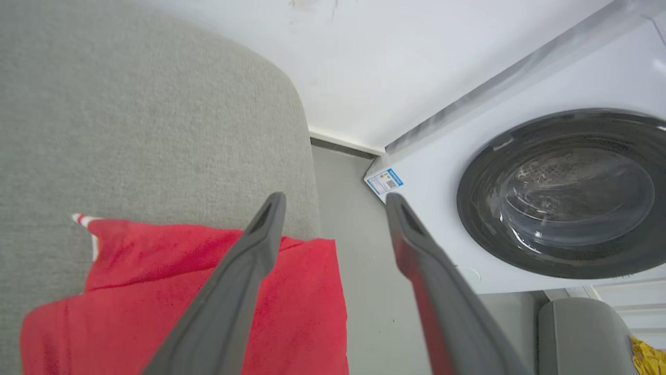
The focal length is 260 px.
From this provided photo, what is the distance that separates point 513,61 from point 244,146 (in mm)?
630

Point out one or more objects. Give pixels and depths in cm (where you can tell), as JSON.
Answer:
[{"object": "garment", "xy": [302, 291]}, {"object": "dark round door", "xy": [567, 193], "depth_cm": 54.7}]

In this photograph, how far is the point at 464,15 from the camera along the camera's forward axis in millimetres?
475

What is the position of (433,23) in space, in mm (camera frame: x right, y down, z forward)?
(198, -312, 483)

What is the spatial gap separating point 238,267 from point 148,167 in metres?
0.181

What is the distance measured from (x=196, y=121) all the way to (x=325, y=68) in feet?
1.203

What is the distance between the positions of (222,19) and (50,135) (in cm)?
34.6

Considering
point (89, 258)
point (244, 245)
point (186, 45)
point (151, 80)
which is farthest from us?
point (186, 45)

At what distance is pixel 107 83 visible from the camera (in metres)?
0.209

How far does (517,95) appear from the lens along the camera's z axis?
47.3cm

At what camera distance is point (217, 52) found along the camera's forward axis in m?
0.308

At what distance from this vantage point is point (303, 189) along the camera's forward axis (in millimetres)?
312

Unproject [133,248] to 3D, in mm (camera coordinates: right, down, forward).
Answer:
(-135, 44, 170)

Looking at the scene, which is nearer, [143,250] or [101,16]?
[143,250]

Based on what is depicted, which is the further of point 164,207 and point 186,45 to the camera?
point 186,45

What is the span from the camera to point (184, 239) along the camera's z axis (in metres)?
0.192

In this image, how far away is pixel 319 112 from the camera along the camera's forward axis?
2.150ft

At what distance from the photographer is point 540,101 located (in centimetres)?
46.6
